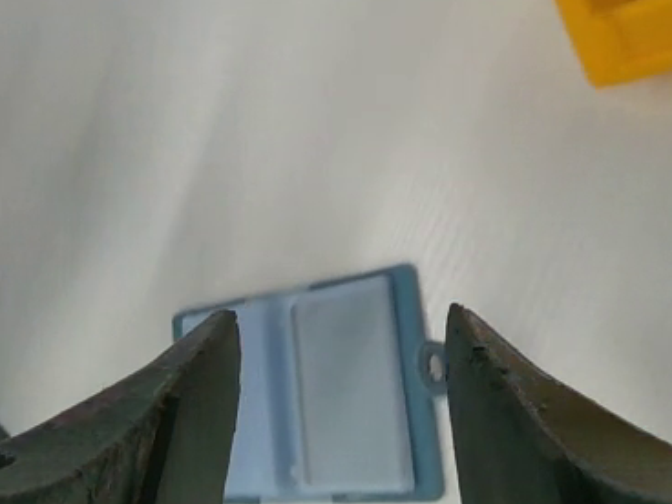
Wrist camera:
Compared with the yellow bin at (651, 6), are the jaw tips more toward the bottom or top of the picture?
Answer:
bottom
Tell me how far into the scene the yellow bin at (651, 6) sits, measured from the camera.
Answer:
240 mm
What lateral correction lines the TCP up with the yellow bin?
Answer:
right 102 mm
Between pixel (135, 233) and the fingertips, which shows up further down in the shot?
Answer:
the fingertips
